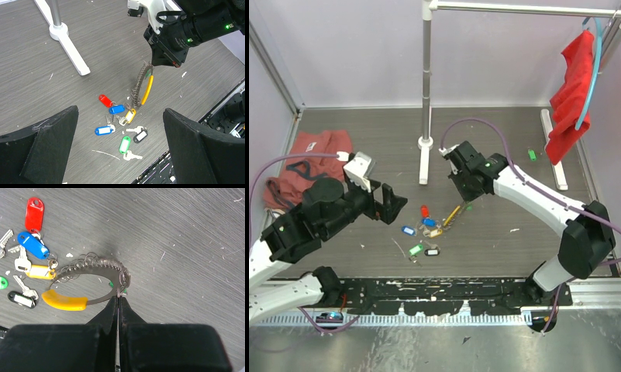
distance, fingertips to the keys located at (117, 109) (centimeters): 29.3
